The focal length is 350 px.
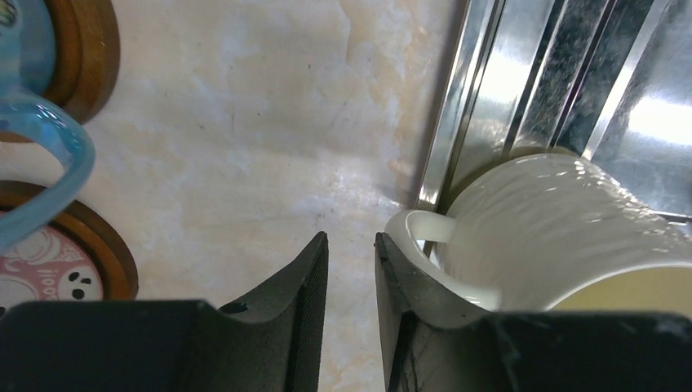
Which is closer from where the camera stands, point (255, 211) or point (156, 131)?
point (156, 131)

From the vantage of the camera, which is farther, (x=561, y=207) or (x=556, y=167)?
(x=556, y=167)

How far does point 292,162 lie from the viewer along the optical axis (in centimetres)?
18.6

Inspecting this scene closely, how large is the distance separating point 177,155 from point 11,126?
2.49 inches

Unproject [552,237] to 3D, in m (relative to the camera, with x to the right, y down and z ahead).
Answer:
(0.074, 0.015, 0.129)

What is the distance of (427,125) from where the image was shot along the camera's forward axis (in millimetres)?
178

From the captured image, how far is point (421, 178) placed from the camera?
0.190 meters

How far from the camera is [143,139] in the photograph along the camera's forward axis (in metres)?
0.179

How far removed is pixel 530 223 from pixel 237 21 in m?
0.152

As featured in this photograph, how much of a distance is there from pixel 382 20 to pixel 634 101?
13.2 cm

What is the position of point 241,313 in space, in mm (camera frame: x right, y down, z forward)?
(-21, 23, 68)

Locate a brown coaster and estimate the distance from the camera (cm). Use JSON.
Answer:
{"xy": [110, 257], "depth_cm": 19.7}

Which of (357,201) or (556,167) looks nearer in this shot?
(556,167)

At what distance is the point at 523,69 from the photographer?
165mm

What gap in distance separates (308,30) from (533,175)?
12.2 centimetres

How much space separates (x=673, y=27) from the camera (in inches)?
6.25

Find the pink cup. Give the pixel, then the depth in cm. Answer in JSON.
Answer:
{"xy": [45, 278], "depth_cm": 16.6}

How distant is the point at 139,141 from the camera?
17.9 centimetres

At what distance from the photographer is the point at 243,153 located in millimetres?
183
